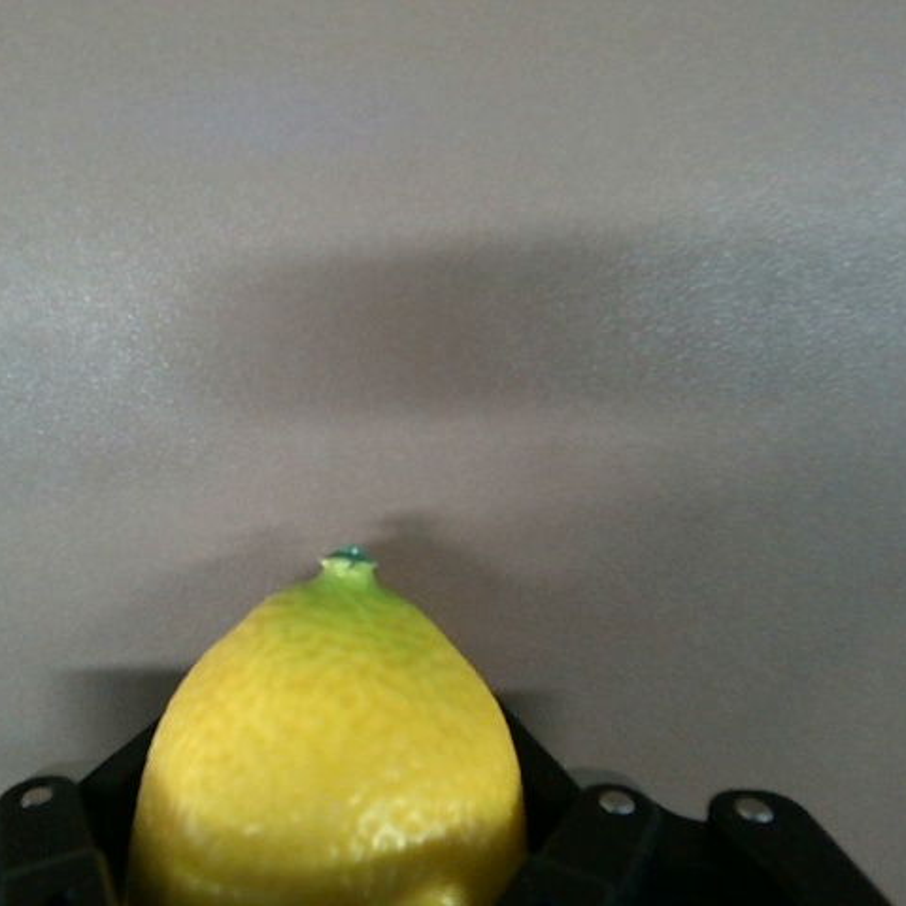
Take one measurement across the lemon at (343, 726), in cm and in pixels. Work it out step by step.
True span ≈ 5.5 cm
Opposite edges: (159, 726), (504, 726)
Span in the image = 504 - 159 = 345 px
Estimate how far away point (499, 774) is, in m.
0.11
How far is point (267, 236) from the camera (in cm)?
13.6
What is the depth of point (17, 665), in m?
0.15
